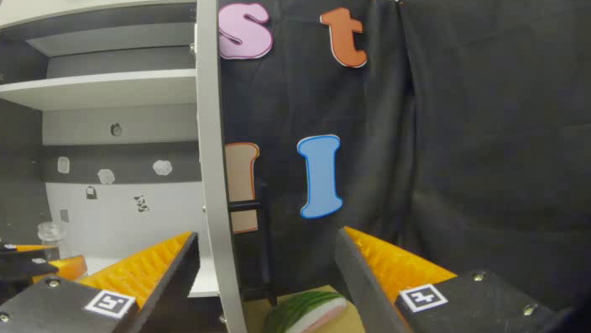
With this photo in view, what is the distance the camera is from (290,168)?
0.853 meters

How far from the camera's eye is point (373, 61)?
88.0cm

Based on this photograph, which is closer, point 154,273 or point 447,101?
point 154,273

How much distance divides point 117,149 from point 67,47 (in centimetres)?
34.6

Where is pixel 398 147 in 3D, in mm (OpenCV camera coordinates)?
(375, -66, 926)

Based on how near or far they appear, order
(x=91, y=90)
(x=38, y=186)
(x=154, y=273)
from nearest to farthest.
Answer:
(x=154, y=273)
(x=91, y=90)
(x=38, y=186)

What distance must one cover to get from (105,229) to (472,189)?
1.116 metres

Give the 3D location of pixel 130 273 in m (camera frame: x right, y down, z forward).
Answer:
(-0.072, 0.060, 0.098)

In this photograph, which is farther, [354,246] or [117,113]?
[117,113]

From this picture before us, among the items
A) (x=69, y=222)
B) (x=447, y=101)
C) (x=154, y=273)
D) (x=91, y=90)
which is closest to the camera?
(x=154, y=273)

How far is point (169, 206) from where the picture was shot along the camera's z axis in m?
0.684

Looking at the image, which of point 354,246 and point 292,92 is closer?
point 354,246

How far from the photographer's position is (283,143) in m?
0.833

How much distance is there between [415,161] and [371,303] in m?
0.946

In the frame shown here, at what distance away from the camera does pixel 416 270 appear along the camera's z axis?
10.7cm

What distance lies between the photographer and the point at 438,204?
866 millimetres

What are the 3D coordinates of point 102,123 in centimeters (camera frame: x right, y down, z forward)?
(-51.7, -11.2, 58.0)

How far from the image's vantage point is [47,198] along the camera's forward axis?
0.512m

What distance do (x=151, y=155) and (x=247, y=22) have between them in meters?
0.562

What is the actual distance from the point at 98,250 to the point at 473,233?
1152mm

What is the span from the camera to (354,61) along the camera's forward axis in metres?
0.864

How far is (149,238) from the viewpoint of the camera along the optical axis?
0.667m

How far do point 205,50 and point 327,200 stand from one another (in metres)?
0.800
